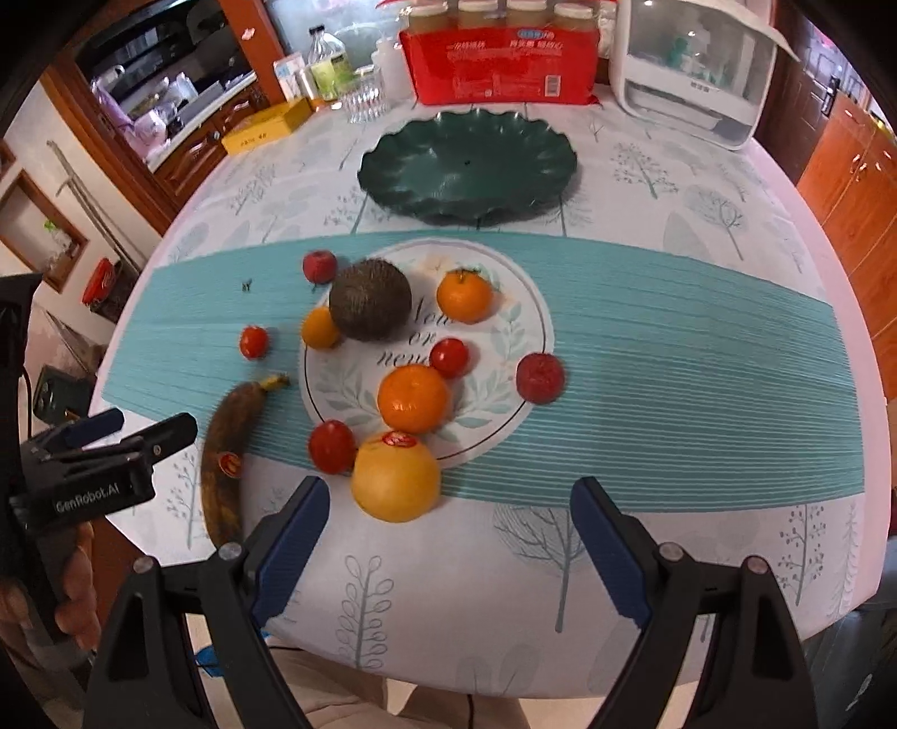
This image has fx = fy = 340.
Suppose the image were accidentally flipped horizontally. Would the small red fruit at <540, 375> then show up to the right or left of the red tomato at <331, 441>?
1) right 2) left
2) left
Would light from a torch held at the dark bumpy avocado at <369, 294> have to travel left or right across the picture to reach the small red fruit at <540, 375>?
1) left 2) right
2) right
